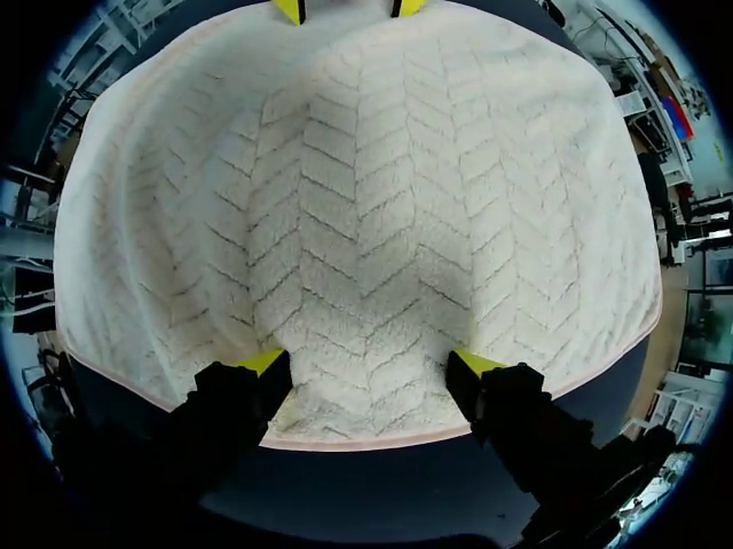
Please tell me the depth of the spot at (346,181) as seen from the camera. A rough figure will do. -> ~107mm
What's the range from the camera to the spot at (302,249)? A rough figure will do. -> ~103mm
Please report the distance between the lens and the spot at (466,230). A rough figure will do. -> ~107mm
I want to know how far the spot at (331,323) is from the camera. A rough figure will do. -> ~101mm
what is distance of the spot at (509,296) to the camera
A rough figure will do. -> ~105mm
Distance of the spot at (487,347) from the lens? A rough figure will do. -> ~103mm
Give me the range from the camera to the spot at (273,336). A rough figure will do. -> ~100mm
